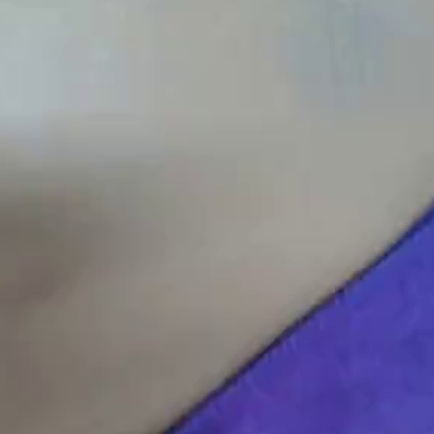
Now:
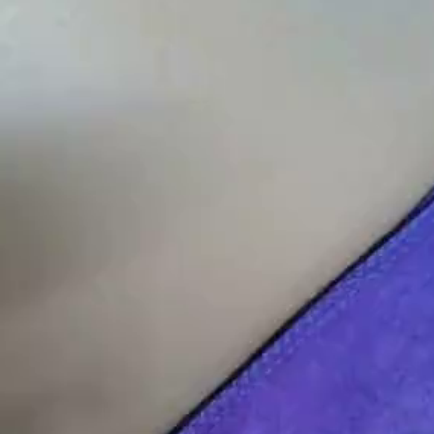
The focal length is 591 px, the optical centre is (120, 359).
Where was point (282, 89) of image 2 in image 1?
[281, 153]
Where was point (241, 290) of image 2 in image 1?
[246, 306]
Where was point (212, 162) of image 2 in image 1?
[225, 206]
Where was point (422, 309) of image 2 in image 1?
[399, 331]
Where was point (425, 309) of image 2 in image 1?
[401, 331]
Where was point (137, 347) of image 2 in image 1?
[162, 347]
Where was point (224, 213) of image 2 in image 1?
[234, 246]
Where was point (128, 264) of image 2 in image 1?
[158, 281]
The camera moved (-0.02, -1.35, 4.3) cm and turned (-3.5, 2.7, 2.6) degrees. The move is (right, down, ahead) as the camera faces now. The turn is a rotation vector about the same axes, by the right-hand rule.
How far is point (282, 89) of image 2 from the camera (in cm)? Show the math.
Same point in image 1: (281, 153)
Lens distortion: small
Corrected for the turn = (281, 153) rotated by (3.5, -2.7, -2.6) degrees = (244, 108)
Parallax in x = 244 - 282 = -38 px
Pixels from centre = 244 - 120 = 124 px
Depth = (focal length · move right - pixels from centre · move ahead) / parallax = (591 · (-0.02) - 124 · 4.3) / (-38) = (-11.82 - 533.2) / (-38) = -545.02 / (-38) = 14.3 cm
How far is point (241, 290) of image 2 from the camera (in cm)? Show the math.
Same point in image 1: (246, 306)
Lens distortion: small
Corrected for the turn = (246, 306) rotated by (3.5, -2.7, -2.6) degrees = (215, 265)
Parallax in x = 215 - 241 = -26 px
Pixels from centre = 215 - 120 = 95 px
Depth = (focal length · move right - pixels from centre · move ahead) / parallax = (591 · (-0.02) - 95 · 4.3) / (-26) = (-11.82 - 408.5) / (-26) = -420.32 / (-26) = 16.2 cm
